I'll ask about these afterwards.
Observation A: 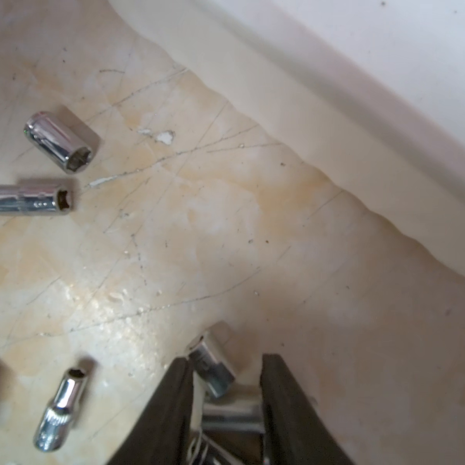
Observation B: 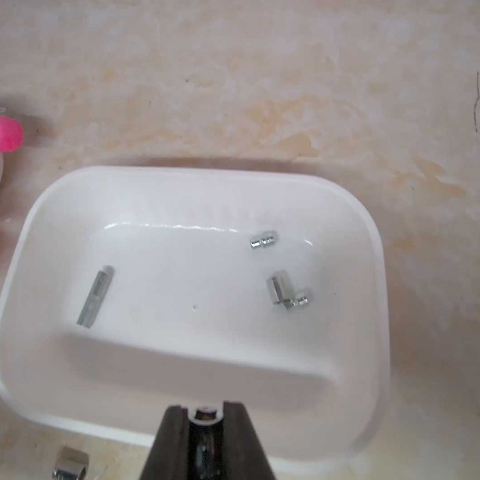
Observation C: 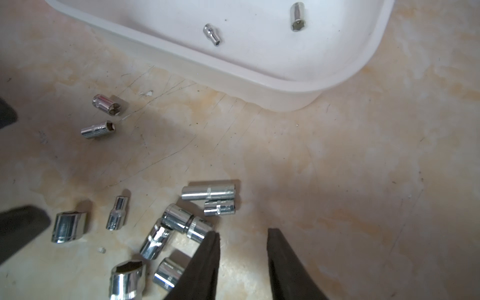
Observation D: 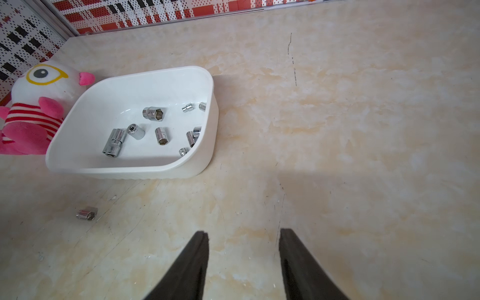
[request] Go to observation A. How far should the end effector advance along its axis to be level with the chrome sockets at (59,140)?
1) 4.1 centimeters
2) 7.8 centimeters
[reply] 1
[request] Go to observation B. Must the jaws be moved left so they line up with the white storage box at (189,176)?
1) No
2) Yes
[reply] 2
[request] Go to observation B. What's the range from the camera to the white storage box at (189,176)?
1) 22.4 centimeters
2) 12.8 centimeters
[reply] 1
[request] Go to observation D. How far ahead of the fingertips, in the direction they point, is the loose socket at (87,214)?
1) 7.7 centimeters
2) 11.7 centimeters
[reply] 2
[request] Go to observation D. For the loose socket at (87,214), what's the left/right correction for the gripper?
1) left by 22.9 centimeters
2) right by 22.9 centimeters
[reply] 1
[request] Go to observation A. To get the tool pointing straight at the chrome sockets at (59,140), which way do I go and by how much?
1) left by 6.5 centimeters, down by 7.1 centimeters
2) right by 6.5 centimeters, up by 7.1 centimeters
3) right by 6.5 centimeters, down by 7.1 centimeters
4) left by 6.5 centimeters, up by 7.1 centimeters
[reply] 4
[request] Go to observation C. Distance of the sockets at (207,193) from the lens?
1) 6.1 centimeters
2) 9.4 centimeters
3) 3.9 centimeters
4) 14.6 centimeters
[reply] 4
